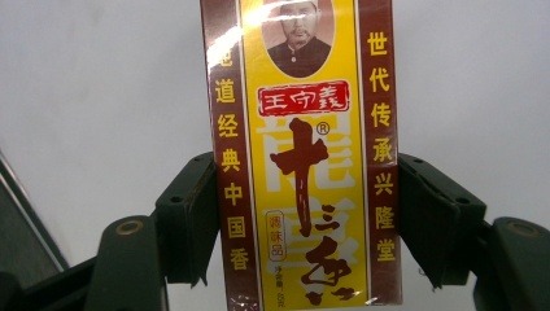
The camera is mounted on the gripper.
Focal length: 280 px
Which one is less deep in the scene, the box @ x=301, y=161 or pixel x=97, y=60? -> Between the box @ x=301, y=161 and pixel x=97, y=60, the one that comes first in depth is the box @ x=301, y=161.
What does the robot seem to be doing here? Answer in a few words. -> Gripping a seasoning box
distance from pixel x=197, y=16 to the box @ x=301, y=161? -> Taking depth into account, pixel x=197, y=16 and the box @ x=301, y=161 are 14.4 centimetres apart.
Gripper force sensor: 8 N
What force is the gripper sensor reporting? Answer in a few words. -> 8 N
What's the depth to pixel x=532, y=71? -> The distance between the camera and pixel x=532, y=71 comes out to 14.7 centimetres.
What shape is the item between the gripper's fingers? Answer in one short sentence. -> It is a rectangular box.
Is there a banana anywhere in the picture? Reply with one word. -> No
Camera-to-pixel x=153, y=18 range? -> From where the picture was taken, pixel x=153, y=18 is about 18.3 centimetres away.
